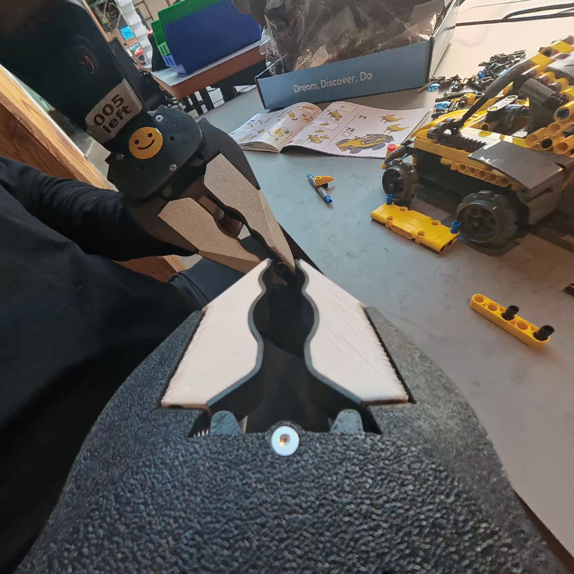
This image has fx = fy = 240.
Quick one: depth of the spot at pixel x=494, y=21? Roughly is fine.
About 0.47 m.

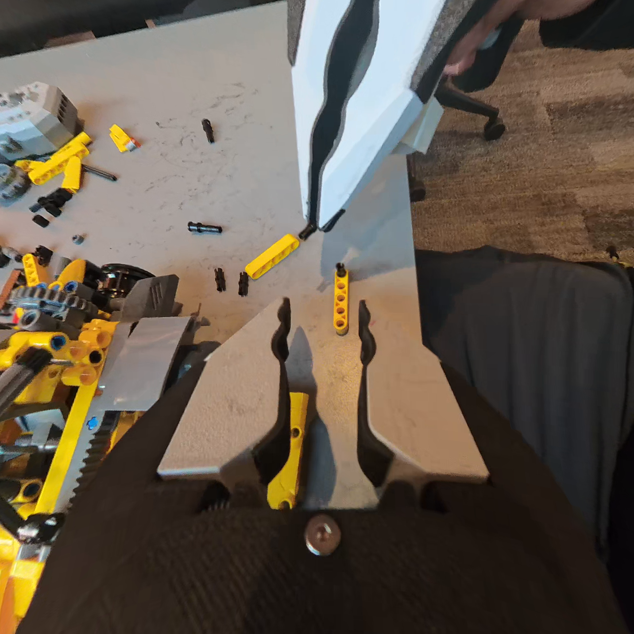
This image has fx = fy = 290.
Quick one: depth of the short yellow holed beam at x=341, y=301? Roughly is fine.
About 0.18 m.

